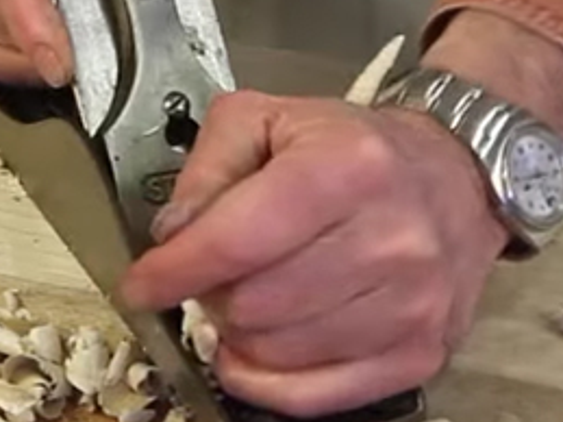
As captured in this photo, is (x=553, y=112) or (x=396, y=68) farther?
(x=396, y=68)

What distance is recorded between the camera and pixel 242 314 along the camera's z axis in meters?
0.78

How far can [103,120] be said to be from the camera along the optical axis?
893 mm

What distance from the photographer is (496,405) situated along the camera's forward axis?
0.88m

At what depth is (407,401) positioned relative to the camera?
2.67 feet

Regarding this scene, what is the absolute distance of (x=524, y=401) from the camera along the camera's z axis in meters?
0.88

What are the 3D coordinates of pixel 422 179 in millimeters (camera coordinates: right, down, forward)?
(53, -12, 799)

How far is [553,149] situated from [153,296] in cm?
17

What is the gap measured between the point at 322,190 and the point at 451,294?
7 cm

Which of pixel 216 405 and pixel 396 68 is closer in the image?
pixel 216 405

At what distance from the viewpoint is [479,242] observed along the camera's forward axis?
32.6 inches

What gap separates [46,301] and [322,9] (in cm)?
54

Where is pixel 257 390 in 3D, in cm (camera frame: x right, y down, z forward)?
(-1, 7, 79)

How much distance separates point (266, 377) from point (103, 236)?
0.14 m

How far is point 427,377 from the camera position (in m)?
0.81

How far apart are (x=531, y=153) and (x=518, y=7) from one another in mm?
69

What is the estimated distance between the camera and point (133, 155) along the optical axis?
88 cm

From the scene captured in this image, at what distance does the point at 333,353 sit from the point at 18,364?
17 cm

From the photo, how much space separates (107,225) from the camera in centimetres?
89

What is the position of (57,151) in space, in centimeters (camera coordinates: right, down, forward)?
(-10, -3, 96)

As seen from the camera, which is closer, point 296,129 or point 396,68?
point 296,129
